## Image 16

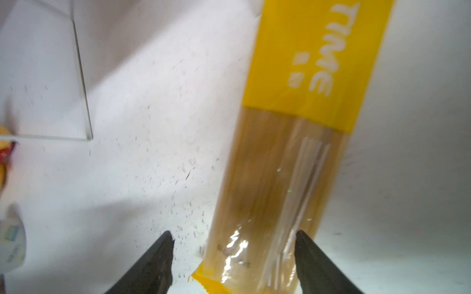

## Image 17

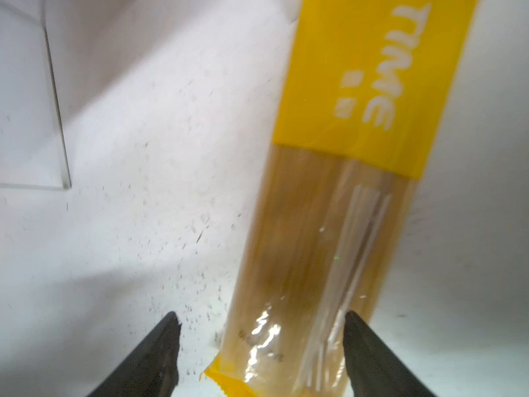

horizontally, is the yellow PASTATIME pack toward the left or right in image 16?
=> right
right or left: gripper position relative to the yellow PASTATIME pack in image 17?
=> left
